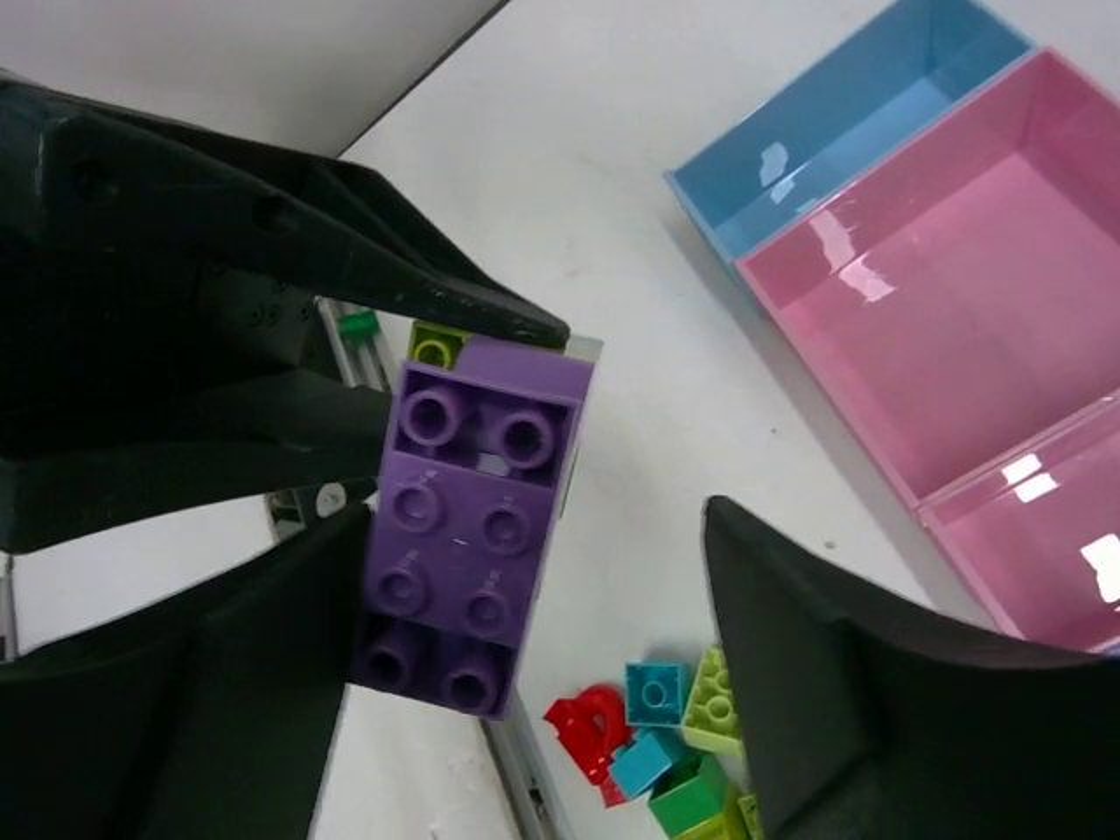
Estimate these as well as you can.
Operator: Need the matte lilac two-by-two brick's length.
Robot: roughly 6.9 cm
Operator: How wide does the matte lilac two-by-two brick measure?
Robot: roughly 3.1 cm
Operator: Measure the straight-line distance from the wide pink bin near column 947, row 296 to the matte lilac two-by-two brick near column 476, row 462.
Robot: roughly 33.6 cm
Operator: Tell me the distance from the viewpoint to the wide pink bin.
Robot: roughly 36.7 cm
